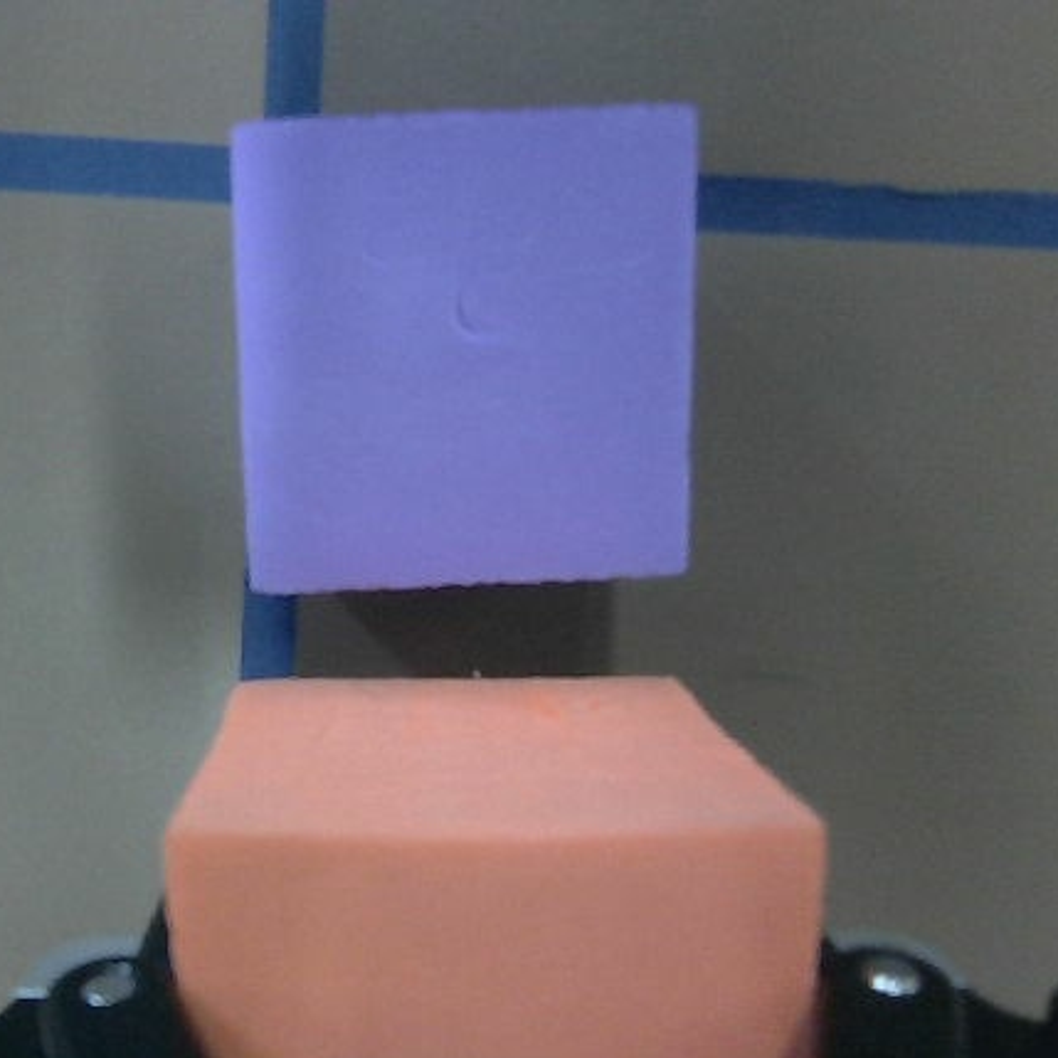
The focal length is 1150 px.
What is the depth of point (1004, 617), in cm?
21.7
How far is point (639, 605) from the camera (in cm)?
21.6
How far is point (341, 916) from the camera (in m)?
0.107
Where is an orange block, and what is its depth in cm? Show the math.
Pixel: (496, 926)
Edge pixels: (173, 930), (820, 930)
Size in pixels = 820 - 173 = 647 px
Real size ≈ 6.1 cm
Distance = focal length * real size / size in pixels = 1150 * 6.1 / 647 = 10.8 cm
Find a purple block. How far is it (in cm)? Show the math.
Pixel: (464, 282)
Edge pixels: (462, 115), (480, 583)
Size in pixels = sqrt((480 - 462)^2 + (583 - 115)^2) = 468 px
Real size ≈ 5.8 cm
Distance = focal length * real size / size in pixels = 1150 * 5.8 / 468 = 14.3 cm
